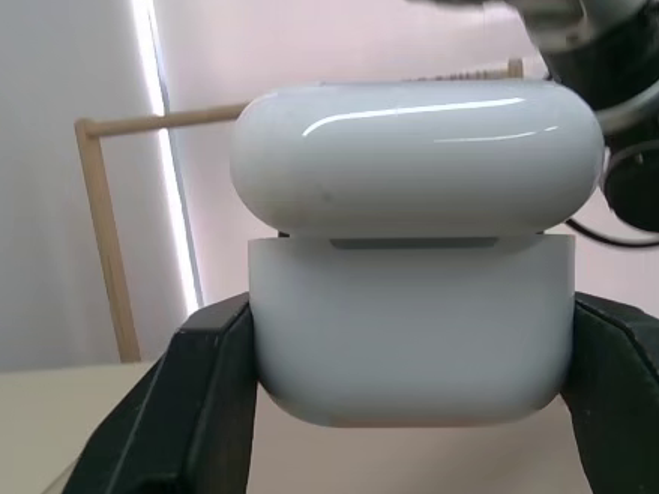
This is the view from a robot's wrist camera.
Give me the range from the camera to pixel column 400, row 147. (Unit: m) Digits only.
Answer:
0.076
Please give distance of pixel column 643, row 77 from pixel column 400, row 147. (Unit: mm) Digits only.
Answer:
277
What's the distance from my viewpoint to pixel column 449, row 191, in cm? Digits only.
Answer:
7.6
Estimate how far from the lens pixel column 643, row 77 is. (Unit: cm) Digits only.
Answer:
29.6
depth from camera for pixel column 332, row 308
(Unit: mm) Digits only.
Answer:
87
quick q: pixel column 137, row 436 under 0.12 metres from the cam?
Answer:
yes
